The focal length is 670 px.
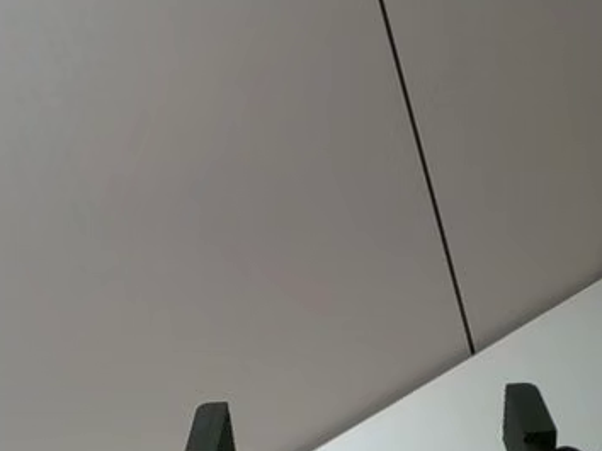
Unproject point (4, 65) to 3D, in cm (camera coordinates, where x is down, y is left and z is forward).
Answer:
(-9.8, 18.2, 41.3)

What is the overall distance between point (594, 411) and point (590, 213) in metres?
0.22

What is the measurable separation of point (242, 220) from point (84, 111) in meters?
0.13

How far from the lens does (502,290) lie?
1.988 feet

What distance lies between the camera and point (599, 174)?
0.62 metres

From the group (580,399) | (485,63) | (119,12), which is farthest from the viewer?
(485,63)

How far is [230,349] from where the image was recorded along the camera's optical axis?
0.51 m

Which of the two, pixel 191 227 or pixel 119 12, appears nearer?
pixel 119 12

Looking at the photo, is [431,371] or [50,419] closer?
[50,419]

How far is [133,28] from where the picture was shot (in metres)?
0.44

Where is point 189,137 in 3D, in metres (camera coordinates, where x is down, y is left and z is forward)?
(-0.062, 0.077, 0.466)

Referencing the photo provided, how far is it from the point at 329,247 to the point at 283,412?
135 millimetres

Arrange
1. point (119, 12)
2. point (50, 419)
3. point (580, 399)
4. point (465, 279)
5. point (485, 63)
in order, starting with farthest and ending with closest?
point (465, 279) → point (485, 63) → point (580, 399) → point (50, 419) → point (119, 12)

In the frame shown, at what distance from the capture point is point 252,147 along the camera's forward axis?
0.49m

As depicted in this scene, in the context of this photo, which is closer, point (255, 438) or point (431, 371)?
point (255, 438)

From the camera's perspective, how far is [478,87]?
552mm

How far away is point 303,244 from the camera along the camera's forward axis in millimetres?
517

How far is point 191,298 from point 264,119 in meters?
0.14

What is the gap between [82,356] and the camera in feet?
1.53

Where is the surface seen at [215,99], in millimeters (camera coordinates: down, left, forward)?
(-88, 60, 468)

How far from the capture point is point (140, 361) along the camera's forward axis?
1.587 ft

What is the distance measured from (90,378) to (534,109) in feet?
1.38

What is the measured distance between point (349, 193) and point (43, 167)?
8.74 inches
